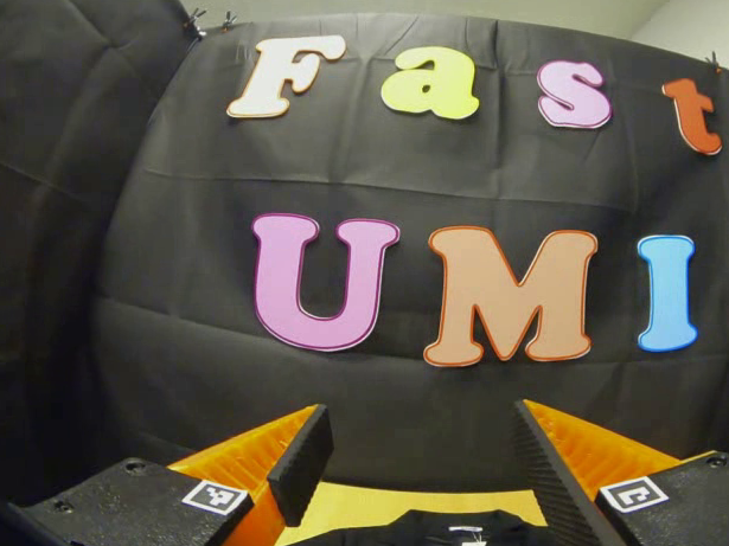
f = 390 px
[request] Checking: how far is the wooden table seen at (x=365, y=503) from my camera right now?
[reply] The wooden table seen at (x=365, y=503) is at a depth of 0.579 metres.
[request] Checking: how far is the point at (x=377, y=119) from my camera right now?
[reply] The point at (x=377, y=119) is at a depth of 0.754 metres.
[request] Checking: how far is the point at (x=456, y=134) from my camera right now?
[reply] The point at (x=456, y=134) is at a depth of 0.719 metres.
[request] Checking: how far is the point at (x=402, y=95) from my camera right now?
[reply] The point at (x=402, y=95) is at a depth of 0.750 metres.
